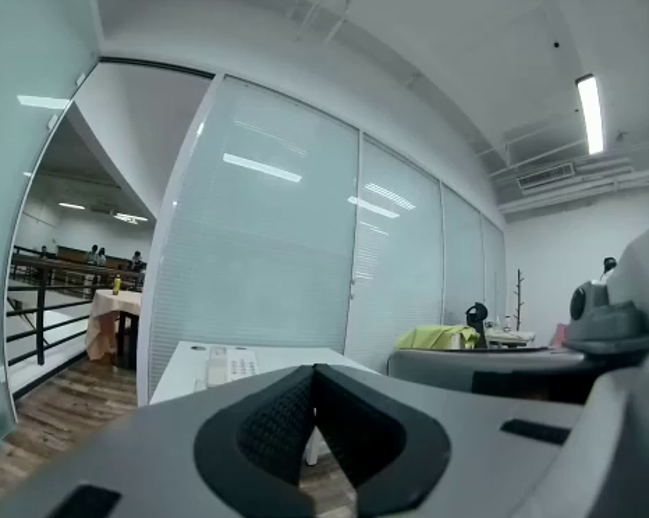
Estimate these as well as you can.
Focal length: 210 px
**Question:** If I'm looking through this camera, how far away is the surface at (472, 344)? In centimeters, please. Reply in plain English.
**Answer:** The distance between the lens and the surface at (472, 344) is 109 cm.

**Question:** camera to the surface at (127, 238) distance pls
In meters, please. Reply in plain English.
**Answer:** From the viewpoint of this photo, the surface at (127, 238) is 3.01 m away.

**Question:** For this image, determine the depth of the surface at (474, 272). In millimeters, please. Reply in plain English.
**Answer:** In this image, the depth of the surface at (474, 272) is roughly 2195 mm.

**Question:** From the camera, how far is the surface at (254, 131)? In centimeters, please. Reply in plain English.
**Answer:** Relative to the camera, the surface at (254, 131) sits at a depth of 108 cm.

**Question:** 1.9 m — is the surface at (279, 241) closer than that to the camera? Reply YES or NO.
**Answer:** YES.

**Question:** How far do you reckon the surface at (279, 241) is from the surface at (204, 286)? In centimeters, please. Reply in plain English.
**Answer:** The surface at (204, 286) lies at a distance from the surface at (279, 241) of about 44 cm.

